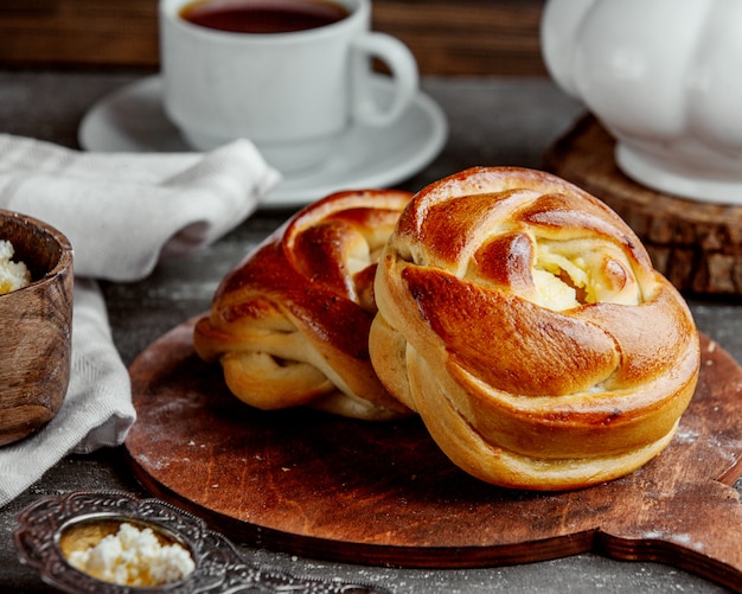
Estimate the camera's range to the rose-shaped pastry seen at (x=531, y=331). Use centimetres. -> 49.8 centimetres
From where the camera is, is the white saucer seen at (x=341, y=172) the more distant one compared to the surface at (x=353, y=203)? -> yes
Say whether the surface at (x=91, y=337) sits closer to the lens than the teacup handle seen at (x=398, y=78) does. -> yes
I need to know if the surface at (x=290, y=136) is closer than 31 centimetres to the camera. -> no
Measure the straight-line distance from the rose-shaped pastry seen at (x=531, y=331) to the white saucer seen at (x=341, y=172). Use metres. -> 0.250 metres
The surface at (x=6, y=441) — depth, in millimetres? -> 527 millimetres
